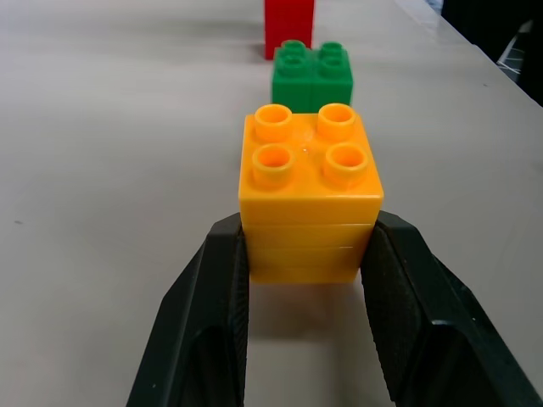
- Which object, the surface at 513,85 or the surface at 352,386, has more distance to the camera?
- the surface at 513,85
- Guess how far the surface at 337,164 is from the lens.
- 3.2 in
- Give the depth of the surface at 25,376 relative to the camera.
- 3.3 in
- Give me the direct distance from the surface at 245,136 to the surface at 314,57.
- 2.9 in
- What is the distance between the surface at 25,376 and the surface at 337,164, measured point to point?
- 3.7 in
